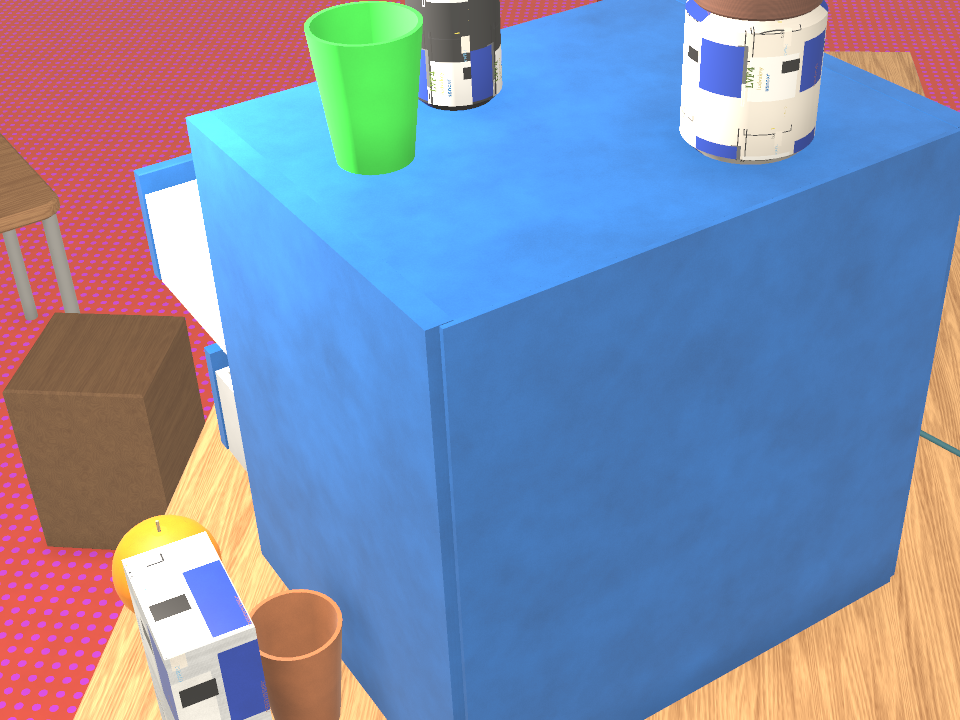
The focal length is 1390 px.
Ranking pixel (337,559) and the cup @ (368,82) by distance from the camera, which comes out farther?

pixel (337,559)

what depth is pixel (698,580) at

932 millimetres

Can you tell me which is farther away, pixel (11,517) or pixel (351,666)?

pixel (11,517)

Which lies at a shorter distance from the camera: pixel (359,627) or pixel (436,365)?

pixel (436,365)

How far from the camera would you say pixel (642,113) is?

890 millimetres

